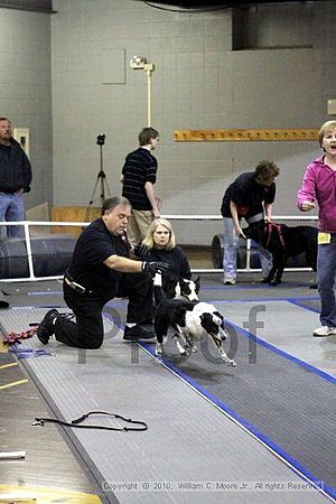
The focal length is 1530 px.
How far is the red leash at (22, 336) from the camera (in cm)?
1085.5
